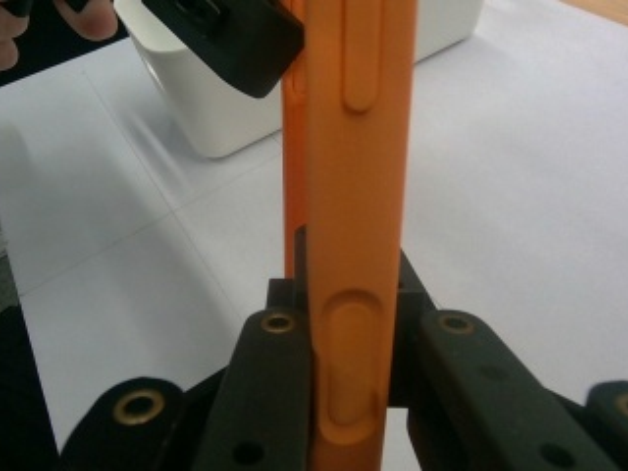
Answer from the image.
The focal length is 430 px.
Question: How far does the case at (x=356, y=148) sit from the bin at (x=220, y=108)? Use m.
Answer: 0.24 meters

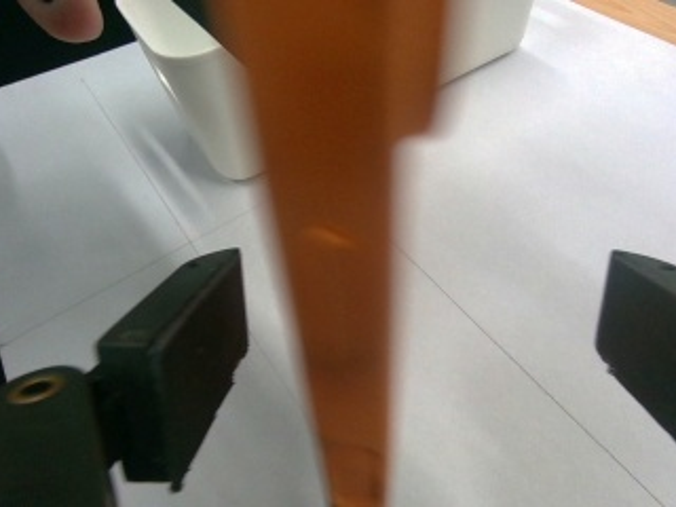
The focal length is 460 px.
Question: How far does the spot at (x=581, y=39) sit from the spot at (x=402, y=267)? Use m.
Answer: 0.27 meters

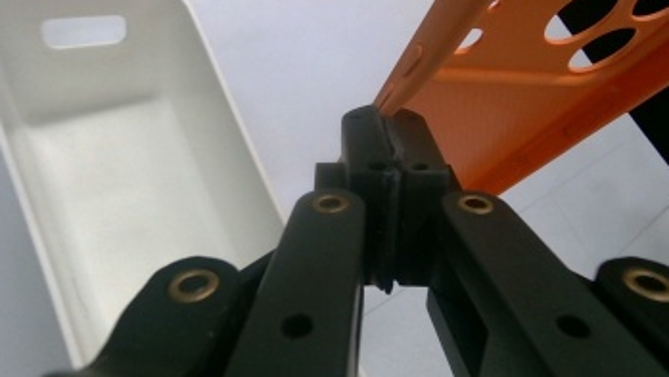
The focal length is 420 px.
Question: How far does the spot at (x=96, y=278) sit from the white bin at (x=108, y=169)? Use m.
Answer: 0.07 meters

